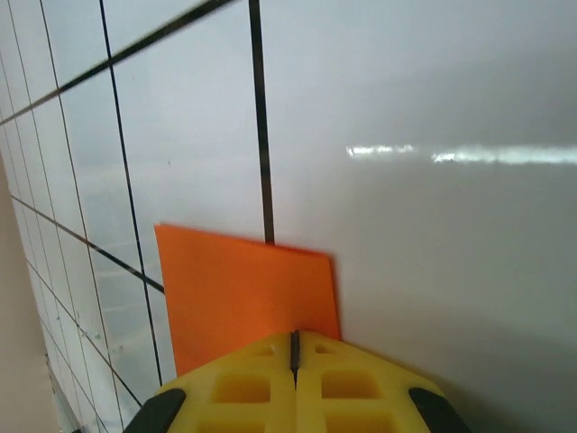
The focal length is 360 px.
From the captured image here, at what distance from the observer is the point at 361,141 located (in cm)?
6.9

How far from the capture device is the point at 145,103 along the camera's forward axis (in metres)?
0.135

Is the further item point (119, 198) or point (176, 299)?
point (119, 198)

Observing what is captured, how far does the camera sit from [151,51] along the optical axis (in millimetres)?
124

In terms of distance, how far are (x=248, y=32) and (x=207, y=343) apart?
106 millimetres

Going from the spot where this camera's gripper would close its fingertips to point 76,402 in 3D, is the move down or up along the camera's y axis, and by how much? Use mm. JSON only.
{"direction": "down", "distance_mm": 205}

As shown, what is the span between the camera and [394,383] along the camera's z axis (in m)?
0.064

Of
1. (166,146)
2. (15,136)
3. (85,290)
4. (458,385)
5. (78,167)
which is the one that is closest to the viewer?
(458,385)

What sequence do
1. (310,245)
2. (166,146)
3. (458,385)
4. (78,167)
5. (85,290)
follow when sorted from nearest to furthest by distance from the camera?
(458,385)
(310,245)
(166,146)
(78,167)
(85,290)

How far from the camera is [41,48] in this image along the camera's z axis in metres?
0.233

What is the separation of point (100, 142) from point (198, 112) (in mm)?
101

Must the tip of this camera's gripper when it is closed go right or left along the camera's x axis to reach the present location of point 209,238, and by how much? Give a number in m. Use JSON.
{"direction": "left", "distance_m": 0.028}

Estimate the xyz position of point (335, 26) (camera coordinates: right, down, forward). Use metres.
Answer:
(0.009, -0.037, 0.068)

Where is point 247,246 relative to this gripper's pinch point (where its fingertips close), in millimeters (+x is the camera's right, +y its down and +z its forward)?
(-14, -27, 10)

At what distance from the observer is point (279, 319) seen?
0.100 meters

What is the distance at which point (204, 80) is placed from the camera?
10.4 cm

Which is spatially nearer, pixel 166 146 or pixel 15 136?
pixel 166 146

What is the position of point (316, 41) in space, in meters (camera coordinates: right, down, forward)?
(0.006, -0.036, 0.072)

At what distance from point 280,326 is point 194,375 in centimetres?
3.6

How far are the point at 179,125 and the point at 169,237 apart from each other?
4.5 cm

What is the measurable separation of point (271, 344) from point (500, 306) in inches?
1.88

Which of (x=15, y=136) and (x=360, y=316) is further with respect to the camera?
(x=15, y=136)

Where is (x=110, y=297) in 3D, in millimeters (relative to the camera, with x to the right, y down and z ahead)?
(-115, 50, 230)

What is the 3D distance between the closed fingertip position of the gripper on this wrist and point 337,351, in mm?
19

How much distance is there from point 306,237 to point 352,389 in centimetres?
3.4

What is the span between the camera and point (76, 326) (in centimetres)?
34.7

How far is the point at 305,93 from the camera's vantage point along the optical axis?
0.077m
